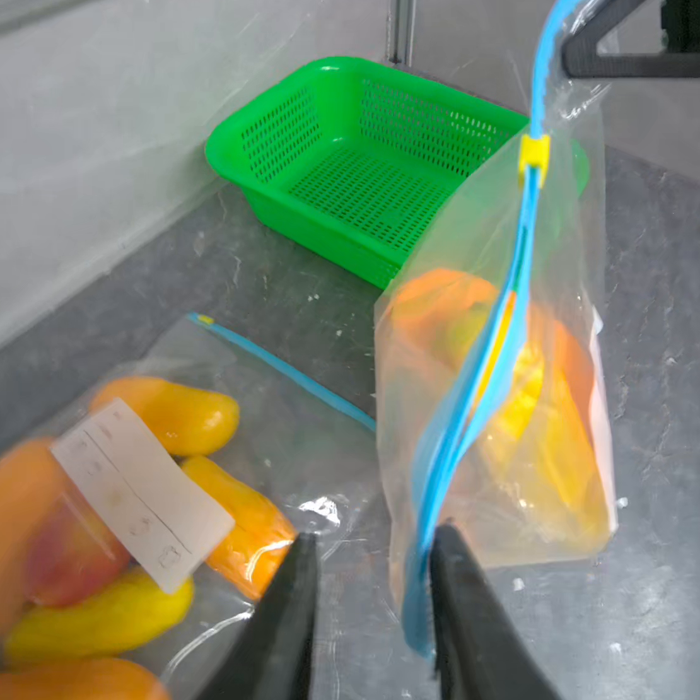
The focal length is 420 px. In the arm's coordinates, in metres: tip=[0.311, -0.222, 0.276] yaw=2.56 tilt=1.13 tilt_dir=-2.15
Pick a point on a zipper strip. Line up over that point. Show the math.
Zipper strip: at (435, 494)
Where the gripper would land: (378, 636)
Error right in the image ~ 0.013 m
Error up in the image ~ 0.007 m
Image right, in the arm's axes = (cos(yaw), sin(yaw)) = (cos(2.56), sin(2.56)) = (-0.836, 0.549)
Image up, in the arm's axes = (-sin(yaw), cos(yaw)) = (-0.549, -0.836)
Move = error right * image right + error up * image up = 0.013 * (-0.836, 0.549) + 0.007 * (-0.549, -0.836) = (-0.015, 0.001) m
Goal = tip + move = (0.311, -0.222) + (-0.015, 0.001) = (0.296, -0.221) m
Distance to move = sqrt((-0.015)**2 + 0.001**2) = 0.015 m
Lined up before moving (within 0.02 m)? 0.015 < 0.02, so yes
